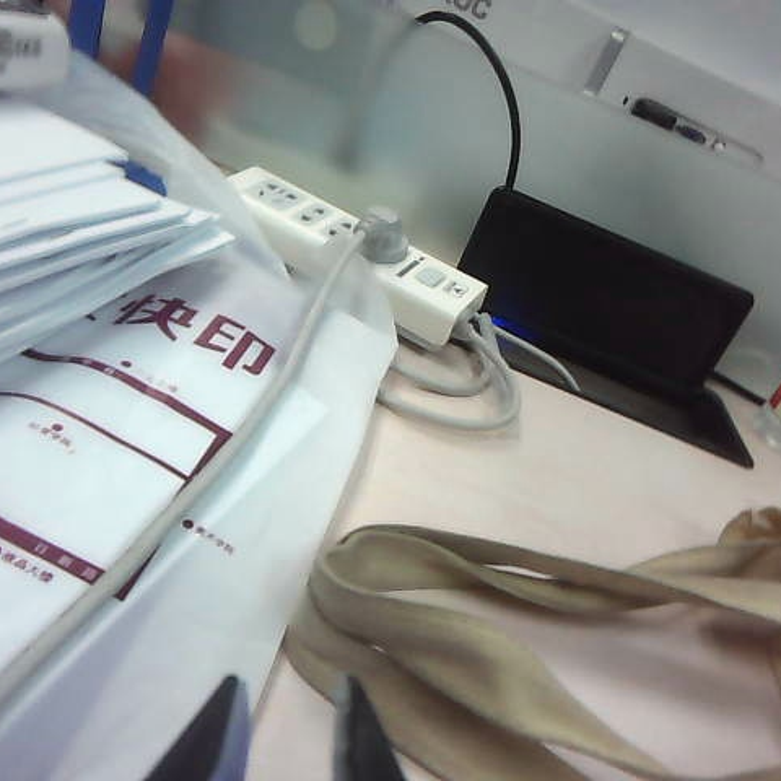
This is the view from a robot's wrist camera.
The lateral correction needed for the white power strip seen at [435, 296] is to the right.
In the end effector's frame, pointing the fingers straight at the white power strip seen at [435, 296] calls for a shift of 5.1 centimeters right and 9.5 centimeters down.
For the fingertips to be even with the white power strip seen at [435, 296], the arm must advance 37.7 centimeters.
